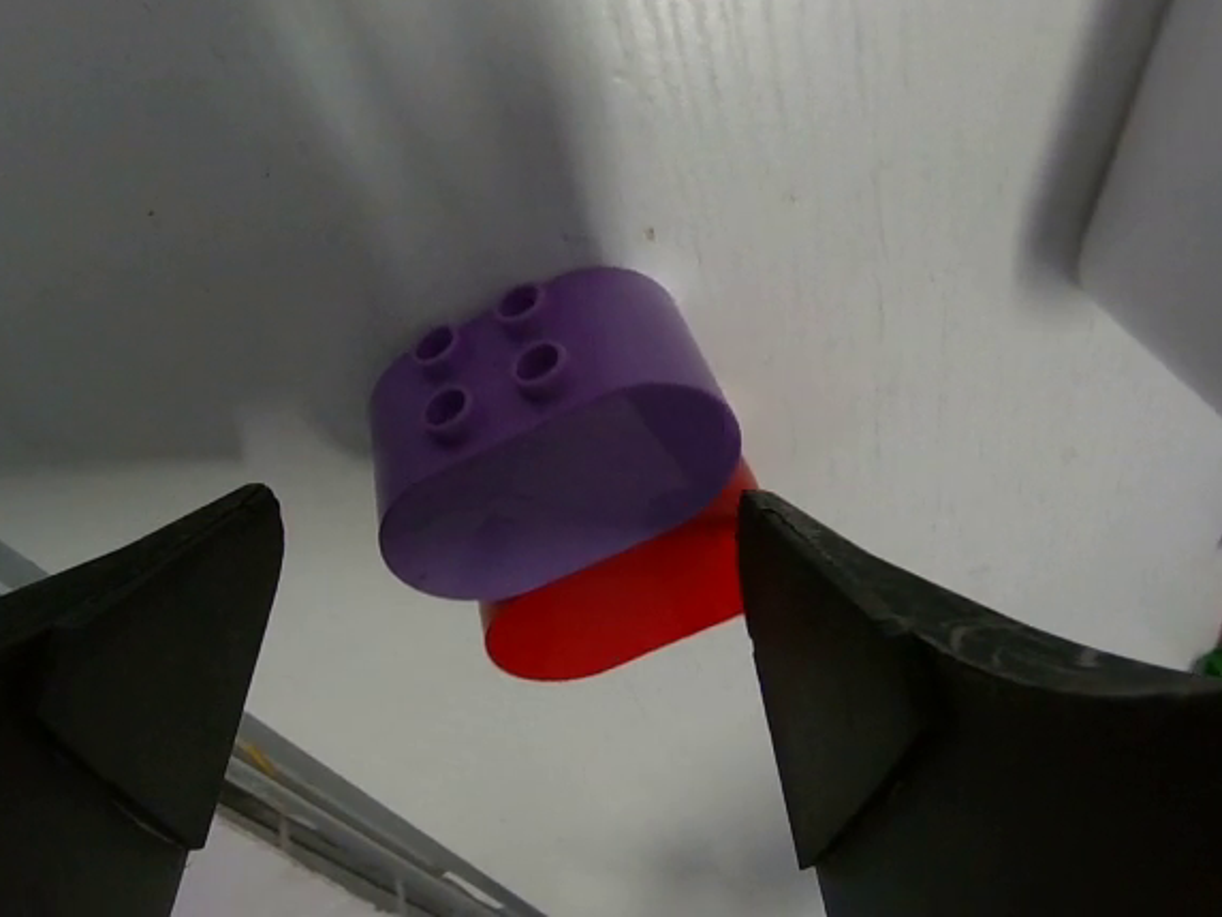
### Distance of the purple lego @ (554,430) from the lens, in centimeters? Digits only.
12.6

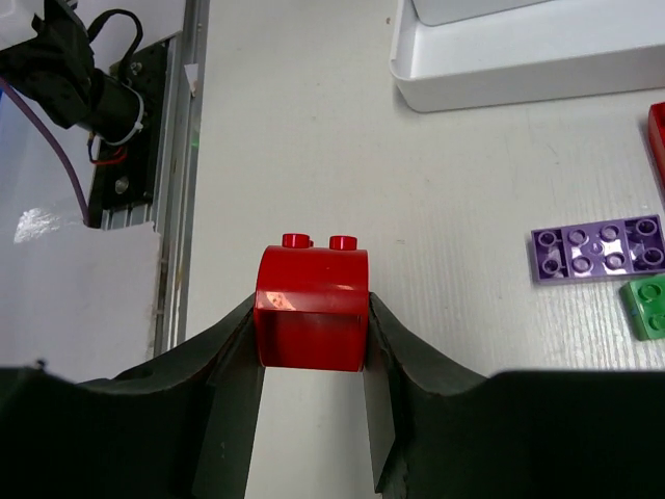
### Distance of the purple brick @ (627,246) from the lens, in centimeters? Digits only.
22.0

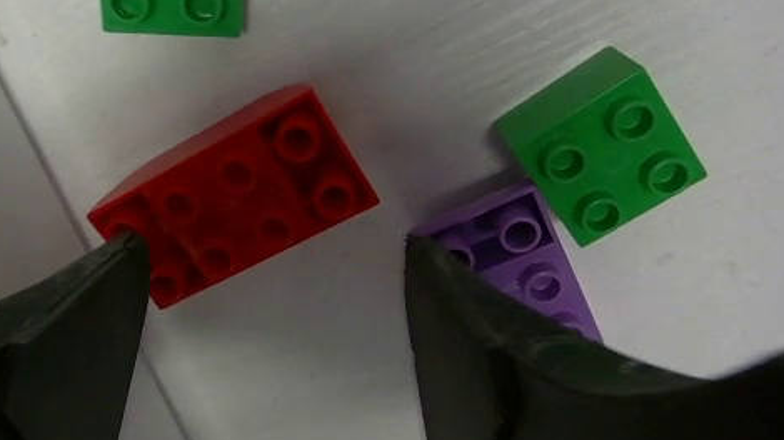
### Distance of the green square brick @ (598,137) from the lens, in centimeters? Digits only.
14.4

